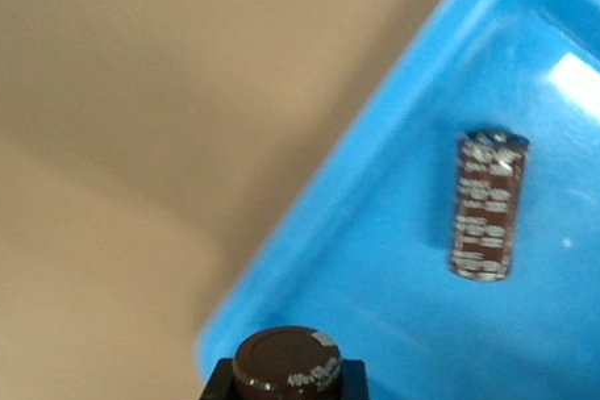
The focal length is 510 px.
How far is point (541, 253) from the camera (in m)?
0.241
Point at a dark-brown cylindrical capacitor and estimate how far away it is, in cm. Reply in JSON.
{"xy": [491, 155], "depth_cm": 19.9}
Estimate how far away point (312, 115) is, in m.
0.235
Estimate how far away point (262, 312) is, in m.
0.252
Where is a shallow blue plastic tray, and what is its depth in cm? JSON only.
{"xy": [549, 46], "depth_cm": 20.8}
